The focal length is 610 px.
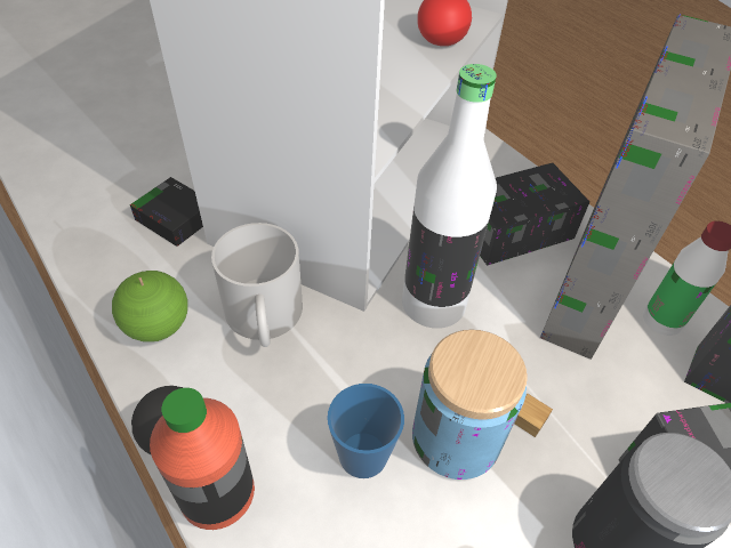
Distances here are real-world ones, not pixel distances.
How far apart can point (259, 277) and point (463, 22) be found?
37.8cm

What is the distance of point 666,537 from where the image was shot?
0.425m

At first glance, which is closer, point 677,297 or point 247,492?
point 247,492

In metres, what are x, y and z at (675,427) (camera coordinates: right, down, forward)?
(0.264, 0.131, 0.518)

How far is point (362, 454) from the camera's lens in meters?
0.518

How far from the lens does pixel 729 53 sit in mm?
559

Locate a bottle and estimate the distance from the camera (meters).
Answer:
[451, 209], 0.558 meters

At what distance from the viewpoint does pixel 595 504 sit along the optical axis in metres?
0.499

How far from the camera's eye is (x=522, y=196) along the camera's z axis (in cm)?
75.0

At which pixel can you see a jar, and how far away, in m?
(467, 403), 0.487 m

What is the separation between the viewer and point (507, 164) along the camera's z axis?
895 millimetres

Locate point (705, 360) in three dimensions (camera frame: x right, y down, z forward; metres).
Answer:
(0.349, 0.089, 0.626)

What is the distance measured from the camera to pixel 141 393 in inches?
24.85

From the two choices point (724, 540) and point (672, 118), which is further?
point (724, 540)

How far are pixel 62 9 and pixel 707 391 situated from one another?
123.8 cm

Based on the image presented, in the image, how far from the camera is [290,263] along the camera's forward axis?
690 millimetres

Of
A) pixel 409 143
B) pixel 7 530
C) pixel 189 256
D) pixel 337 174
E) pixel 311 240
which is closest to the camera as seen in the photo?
pixel 7 530

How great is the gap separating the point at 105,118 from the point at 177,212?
0.288 metres

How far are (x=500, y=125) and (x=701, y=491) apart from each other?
2196mm
